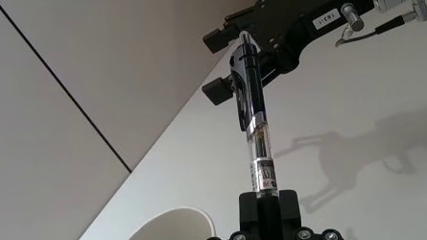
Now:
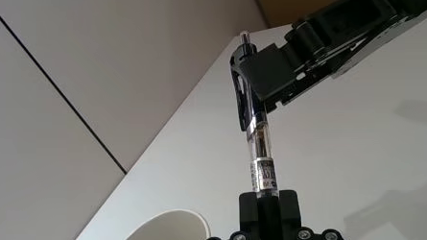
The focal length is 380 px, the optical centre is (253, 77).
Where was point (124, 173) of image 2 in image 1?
[129, 171]
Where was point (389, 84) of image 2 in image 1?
[391, 85]
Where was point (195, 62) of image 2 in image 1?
[199, 62]
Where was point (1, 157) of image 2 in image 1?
[9, 155]
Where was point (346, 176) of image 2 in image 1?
[348, 175]
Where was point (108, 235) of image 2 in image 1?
[114, 232]
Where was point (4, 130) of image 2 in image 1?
[12, 128]
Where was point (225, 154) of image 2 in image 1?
[229, 153]
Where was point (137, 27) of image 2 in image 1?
[142, 27]
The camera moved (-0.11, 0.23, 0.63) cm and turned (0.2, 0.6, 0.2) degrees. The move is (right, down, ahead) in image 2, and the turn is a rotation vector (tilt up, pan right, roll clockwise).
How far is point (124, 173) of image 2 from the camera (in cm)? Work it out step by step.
Match in image 1: (129, 171)
Lens distortion: small
With the camera's turn undone = (129, 171) rotated by (-0.2, -0.6, -0.2) degrees = (125, 173)
Shift in x = 125 − 124 = 1 px, too small to triangulate
Depth ≈ 60.0 cm
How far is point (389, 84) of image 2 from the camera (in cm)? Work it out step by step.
Match in image 1: (391, 85)
Lens distortion: small
With the camera's turn undone = (391, 85) rotated by (-0.2, -0.6, -0.2) degrees = (387, 86)
Shift in x = 387 − 389 = -2 px, too small to triangulate
Depth ≈ 53.8 cm
